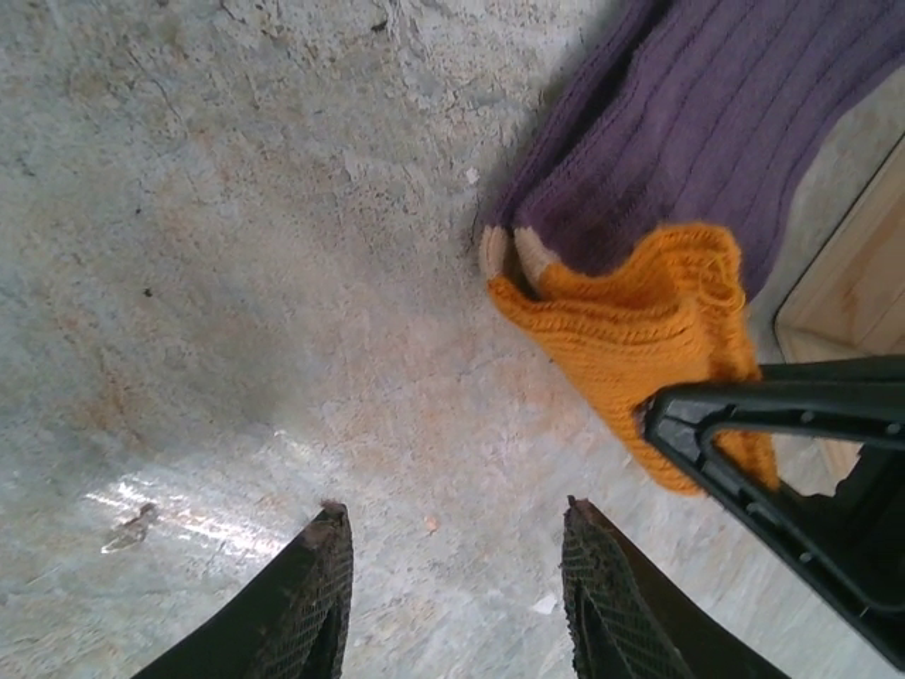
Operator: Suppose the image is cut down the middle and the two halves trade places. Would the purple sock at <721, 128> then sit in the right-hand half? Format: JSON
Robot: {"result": "no"}
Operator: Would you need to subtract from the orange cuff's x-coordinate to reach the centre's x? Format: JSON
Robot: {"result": "yes"}
